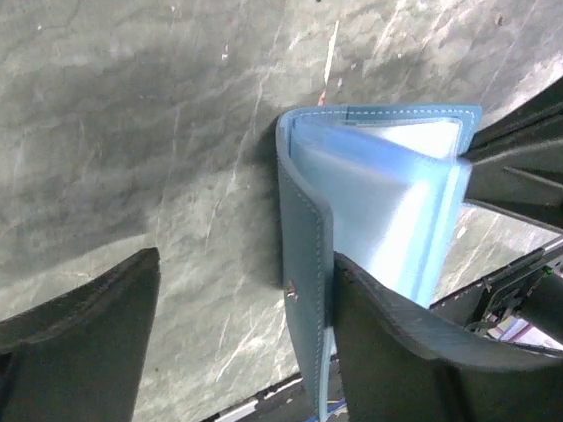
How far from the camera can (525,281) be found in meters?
0.478

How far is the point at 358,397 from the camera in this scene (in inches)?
4.28

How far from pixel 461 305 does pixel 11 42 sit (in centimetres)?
41.8

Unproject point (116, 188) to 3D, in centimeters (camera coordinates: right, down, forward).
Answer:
(-5.7, -0.8, 14.6)

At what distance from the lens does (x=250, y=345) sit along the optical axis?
0.242 meters

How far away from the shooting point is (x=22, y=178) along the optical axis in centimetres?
12.6

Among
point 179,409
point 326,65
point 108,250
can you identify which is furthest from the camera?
point 179,409

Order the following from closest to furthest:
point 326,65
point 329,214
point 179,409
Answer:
point 329,214 < point 326,65 < point 179,409

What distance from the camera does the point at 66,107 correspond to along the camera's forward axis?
124 millimetres

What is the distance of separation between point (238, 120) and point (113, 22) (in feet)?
0.186

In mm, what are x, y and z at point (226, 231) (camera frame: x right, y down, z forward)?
(-24, 9, 187)

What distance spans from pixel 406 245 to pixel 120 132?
11.9cm

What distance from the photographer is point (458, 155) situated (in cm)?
19.9

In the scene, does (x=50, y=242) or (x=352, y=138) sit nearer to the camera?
(x=50, y=242)

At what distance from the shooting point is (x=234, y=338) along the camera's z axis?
9.02 inches

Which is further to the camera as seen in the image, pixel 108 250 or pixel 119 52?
pixel 108 250

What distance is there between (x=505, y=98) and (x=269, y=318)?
202mm

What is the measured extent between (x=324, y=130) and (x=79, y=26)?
0.310 feet

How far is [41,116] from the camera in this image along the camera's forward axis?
121 millimetres

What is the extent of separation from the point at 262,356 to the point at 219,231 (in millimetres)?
105

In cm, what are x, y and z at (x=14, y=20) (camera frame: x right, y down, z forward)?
(-6.9, -4.9, 10.6)

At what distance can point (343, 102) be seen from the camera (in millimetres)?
192

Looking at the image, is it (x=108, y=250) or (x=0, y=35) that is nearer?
(x=0, y=35)
